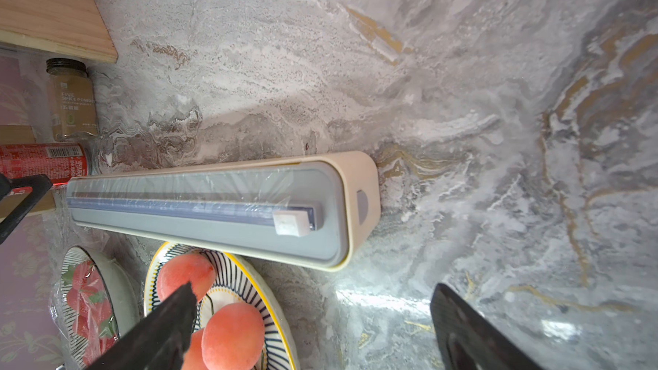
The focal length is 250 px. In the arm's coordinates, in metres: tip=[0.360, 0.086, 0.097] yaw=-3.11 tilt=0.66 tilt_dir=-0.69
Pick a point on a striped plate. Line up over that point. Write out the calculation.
Striped plate: at (239, 285)
Going straight down, the gripper lands at: (339, 269)
Offset right in the picture ~ -0.123 m
Offset up in the picture ~ -0.067 m
Picture right, in the arm's axes = (cos(yaw), sin(yaw)) = (cos(-3.11), sin(-3.11)) = (-1.000, -0.032)
Picture up, in the arm's axes = (-sin(yaw), cos(yaw)) = (0.032, -1.000)
Move = offset right * picture right + offset up * picture up = -0.123 * (-1.000, -0.032) + (-0.067) * (0.032, -1.000) = (0.121, 0.071) m
New position = tip + move = (0.360, 0.086) + (0.121, 0.071) = (0.481, 0.157) m
Length of the move = sqrt(0.121**2 + 0.071**2) = 0.140 m
Lined up before the move (within 0.02 m)? 0.140 >= 0.02, so no
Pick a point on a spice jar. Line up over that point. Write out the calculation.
Spice jar: at (70, 91)
Going straight down, the gripper lands at: (339, 269)
Offset right in the picture ~ -0.427 m
Offset up in the picture ~ 0.124 m
Picture right, in the arm's axes = (cos(yaw), sin(yaw)) = (cos(-3.11), sin(-3.11)) = (-1.000, -0.032)
Picture up, in the arm's axes = (-sin(yaw), cos(yaw)) = (0.032, -1.000)
Move = offset right * picture right + offset up * picture up = -0.427 * (-1.000, -0.032) + 0.124 * (0.032, -1.000) = (0.431, -0.110) m
New position = tip + move = (0.360, 0.086) + (0.431, -0.110) = (0.791, -0.024) m
Length of the move = sqrt(0.431**2 + (-0.110)**2) = 0.445 m
Lined up before the move (within 0.02 m)? 0.445 >= 0.02, so no
